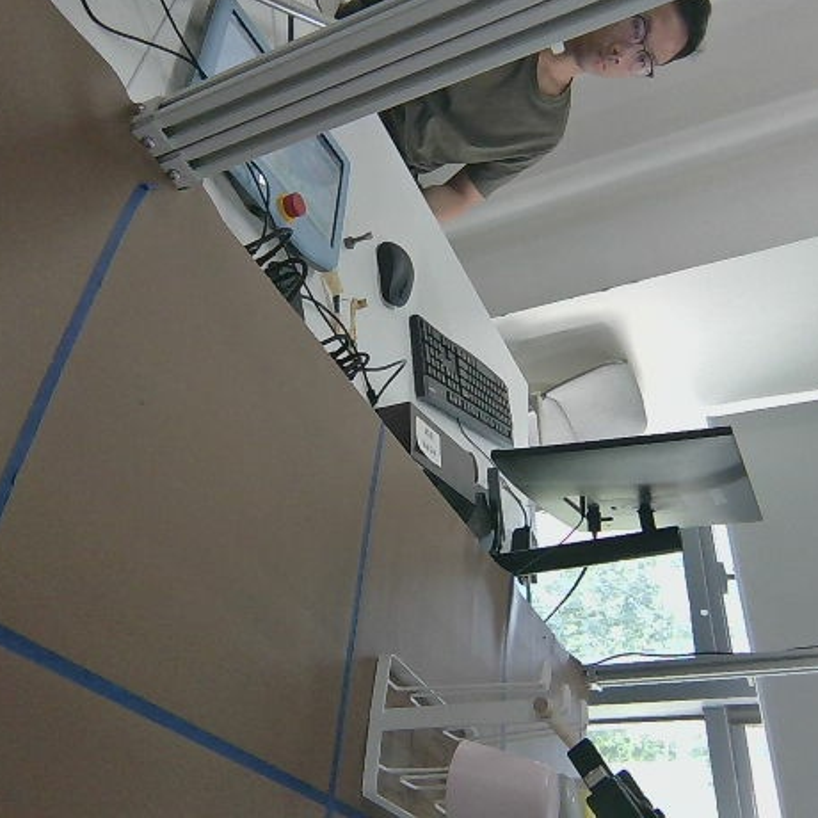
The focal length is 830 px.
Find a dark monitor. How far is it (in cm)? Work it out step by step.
Position in the image: (667, 479)
Edge pixels: (527, 496), (746, 473)
Apparent size = sqrt((746 - 527)^2 + (496 - 473)^2) = 220 px
Actual size ≈ 31.4 cm
Depth = focal length * actual size / apparent size = 830 * 31.4 / 220 = 118.5 cm
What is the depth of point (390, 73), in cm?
56.9
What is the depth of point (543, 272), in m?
2.563
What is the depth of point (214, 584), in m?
0.616
